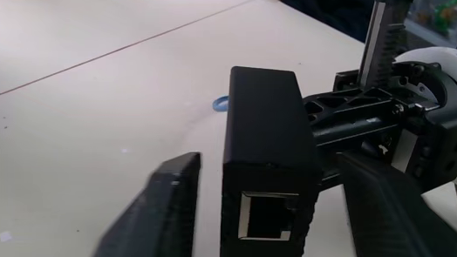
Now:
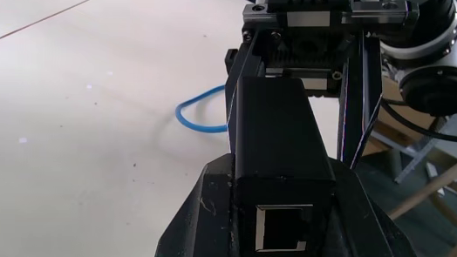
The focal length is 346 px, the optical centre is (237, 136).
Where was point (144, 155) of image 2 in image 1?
hidden
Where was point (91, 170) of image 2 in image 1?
hidden
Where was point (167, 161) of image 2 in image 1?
hidden
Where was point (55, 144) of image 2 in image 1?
[152, 156]
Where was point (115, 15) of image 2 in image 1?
[214, 38]
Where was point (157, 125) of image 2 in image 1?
hidden
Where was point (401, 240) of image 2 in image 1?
on the gripper
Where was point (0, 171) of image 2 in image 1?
[100, 177]
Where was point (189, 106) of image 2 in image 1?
hidden
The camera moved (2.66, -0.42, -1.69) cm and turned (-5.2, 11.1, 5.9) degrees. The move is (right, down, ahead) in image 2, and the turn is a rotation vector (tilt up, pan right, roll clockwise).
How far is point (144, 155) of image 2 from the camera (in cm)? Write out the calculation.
In image 1: hidden, so can't triangulate
Estimated depth ≈ 28.6 cm
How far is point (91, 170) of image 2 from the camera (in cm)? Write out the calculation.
In image 1: hidden, so can't triangulate
Estimated depth ≈ 25.5 cm
